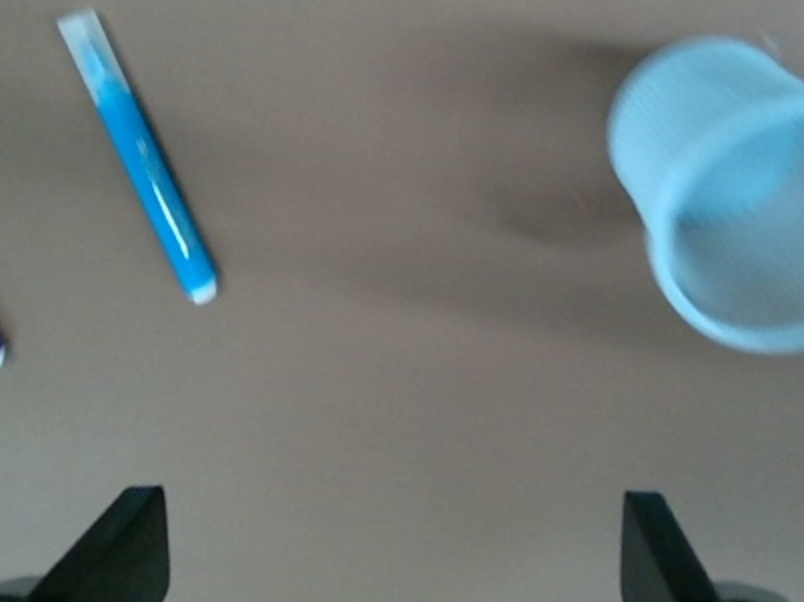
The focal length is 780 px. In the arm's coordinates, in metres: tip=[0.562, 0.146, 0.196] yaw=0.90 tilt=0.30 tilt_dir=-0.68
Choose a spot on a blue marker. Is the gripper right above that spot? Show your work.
Blue marker: at (83, 31)
Where the gripper would land: (425, 184)
Error right in the picture ≈ -0.136 m
Error up in the picture ≈ 0.071 m
Picture right, in the arm's axes = (cos(yaw), sin(yaw)) = (cos(0.90), sin(0.90)) = (0.622, 0.783)
Picture up, in the arm's axes = (-sin(yaw), cos(yaw)) = (-0.783, 0.622)
Move = error right × picture right + error up × picture up = -0.136 × (0.622, 0.783) + 0.071 × (-0.783, 0.622) = (-0.140, -0.062) m
Target = tip + move = (0.562, 0.146) + (-0.140, -0.062) = (0.422, 0.084) m
Length of the move = √((-0.140)² + (-0.062)²) = 0.153 m
Lined up (within 0.02 m)? 0.153 ≥ 0.02, so no
